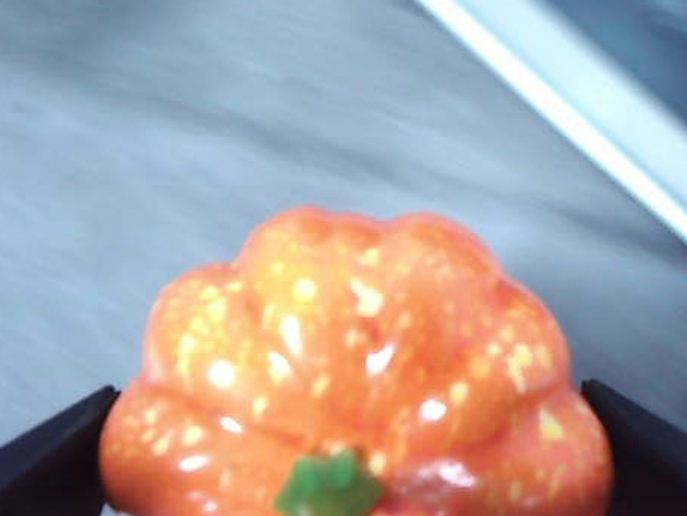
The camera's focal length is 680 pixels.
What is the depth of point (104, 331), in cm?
28.1
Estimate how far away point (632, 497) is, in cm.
10.1
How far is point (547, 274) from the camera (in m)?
0.289
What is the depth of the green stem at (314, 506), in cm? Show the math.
Actual size ~ 1.3 cm
Edges: (277, 508), (375, 505)
Size in the image = sqrt((375 - 277)**2 + (508 - 505)**2) = 98 px
Depth = focal length * actual size / size in the image = 680 * 1.3 / 98 = 9.0 cm
